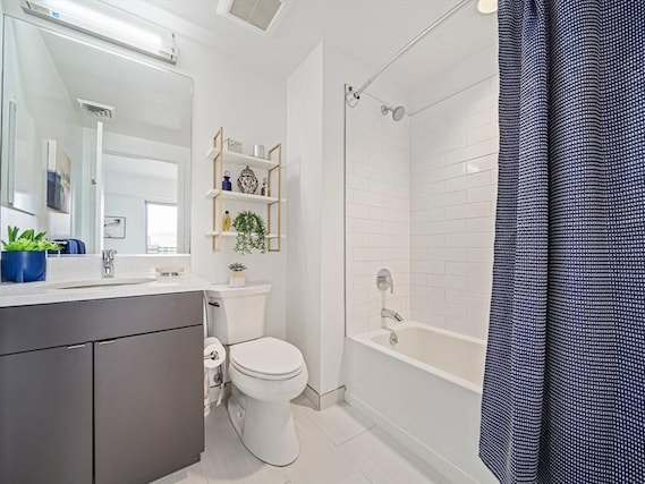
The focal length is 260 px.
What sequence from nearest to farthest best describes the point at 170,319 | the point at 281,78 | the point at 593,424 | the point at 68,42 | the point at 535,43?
the point at 593,424 < the point at 535,43 < the point at 170,319 < the point at 68,42 < the point at 281,78

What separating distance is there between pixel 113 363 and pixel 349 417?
140 cm

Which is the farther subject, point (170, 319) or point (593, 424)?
point (170, 319)

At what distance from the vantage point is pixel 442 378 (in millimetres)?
1331

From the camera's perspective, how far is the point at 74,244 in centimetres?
145

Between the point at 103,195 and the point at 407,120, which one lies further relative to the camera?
the point at 407,120

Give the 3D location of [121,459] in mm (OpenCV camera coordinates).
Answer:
(-823, 891, 1066)

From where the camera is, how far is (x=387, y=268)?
2221mm

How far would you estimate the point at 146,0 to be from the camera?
1547 mm

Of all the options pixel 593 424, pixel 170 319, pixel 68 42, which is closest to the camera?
pixel 593 424

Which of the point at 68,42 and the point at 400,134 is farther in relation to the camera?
the point at 400,134

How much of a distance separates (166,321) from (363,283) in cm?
135

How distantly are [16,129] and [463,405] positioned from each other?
8.35 feet

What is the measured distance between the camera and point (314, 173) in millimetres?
1940

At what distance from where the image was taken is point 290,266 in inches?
86.4

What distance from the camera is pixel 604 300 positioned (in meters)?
0.68

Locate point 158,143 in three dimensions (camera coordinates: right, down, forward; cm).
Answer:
(-108, -65, 171)

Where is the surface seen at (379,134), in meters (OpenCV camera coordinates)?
(0.47, -0.90, 2.22)

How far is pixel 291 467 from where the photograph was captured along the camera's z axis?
1322mm

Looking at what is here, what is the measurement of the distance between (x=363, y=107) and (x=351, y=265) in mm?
1269

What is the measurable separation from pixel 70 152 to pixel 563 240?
7.42 feet

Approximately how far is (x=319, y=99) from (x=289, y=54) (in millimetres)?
478

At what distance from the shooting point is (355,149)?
2058mm
